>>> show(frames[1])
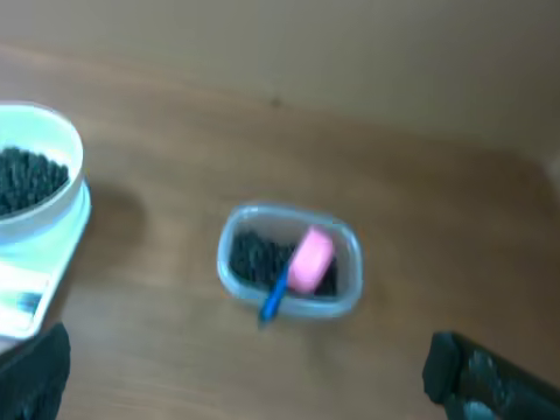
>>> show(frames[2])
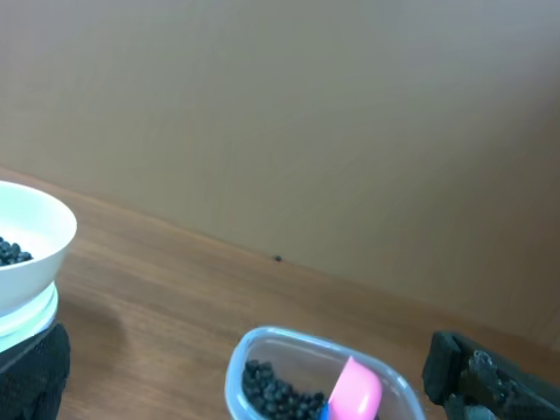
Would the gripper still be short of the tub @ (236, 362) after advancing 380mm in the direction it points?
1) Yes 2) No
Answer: 2
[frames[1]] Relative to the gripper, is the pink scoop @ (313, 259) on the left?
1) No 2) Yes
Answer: 1
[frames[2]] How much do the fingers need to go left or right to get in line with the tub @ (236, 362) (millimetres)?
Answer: left by 15mm
